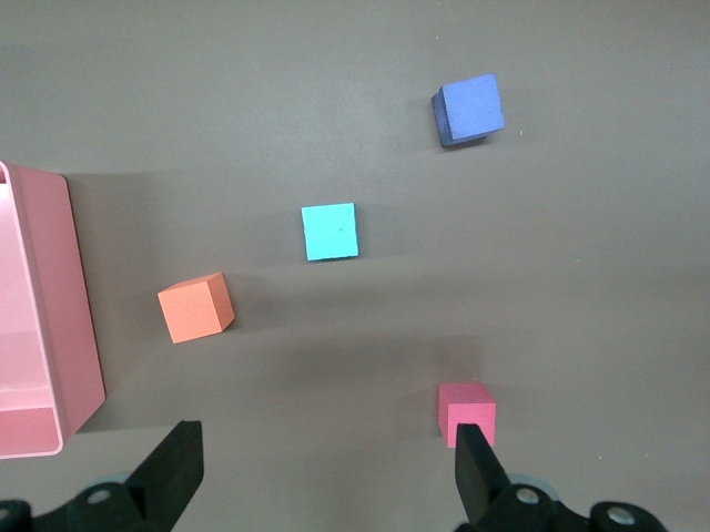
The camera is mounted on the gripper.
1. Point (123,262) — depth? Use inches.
approx. 21.3 in
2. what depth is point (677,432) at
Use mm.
approx. 597 mm
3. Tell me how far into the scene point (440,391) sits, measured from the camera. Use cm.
approx. 56.7 cm
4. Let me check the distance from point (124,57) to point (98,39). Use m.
approx. 0.035 m
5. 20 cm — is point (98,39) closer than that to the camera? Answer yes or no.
no
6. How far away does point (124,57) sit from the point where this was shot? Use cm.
approx. 50.1 cm
